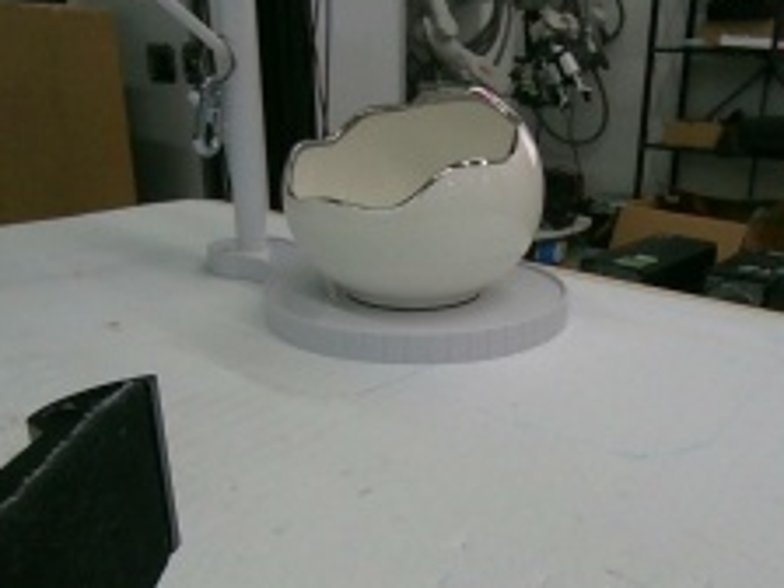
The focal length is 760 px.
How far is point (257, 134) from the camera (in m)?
0.484
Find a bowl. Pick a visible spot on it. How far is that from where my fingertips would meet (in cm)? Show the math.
Where the fingertips would meet: pixel (510, 417), depth: about 11.2 cm
Bowl: pixel (432, 239), depth: about 35.1 cm
Ahead = object depth - fingertip depth = 35.1 - 11.2 = 23.9 cm
Right of the fingertips: about -1.7 cm
Down from the fingertips: about -6.8 cm
Straight-line distance = sqrt(ahead^2 + right^2 + down^2) = sqrt(23.9^2 + (-1.7)^2 + (-6.8)^2) = 24.9 cm
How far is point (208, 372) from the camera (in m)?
0.346
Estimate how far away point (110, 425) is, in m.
0.077
